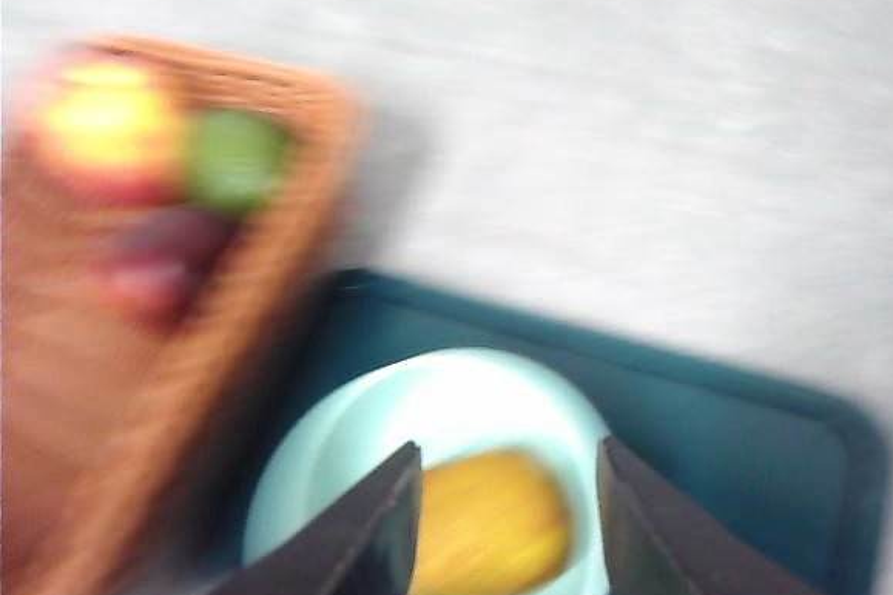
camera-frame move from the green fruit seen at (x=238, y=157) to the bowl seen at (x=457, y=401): 10.2 centimeters right, 10.5 centimeters down and 4.0 centimeters back
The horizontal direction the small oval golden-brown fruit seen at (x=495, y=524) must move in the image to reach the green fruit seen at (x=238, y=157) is left.
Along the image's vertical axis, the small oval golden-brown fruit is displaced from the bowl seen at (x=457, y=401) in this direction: down.
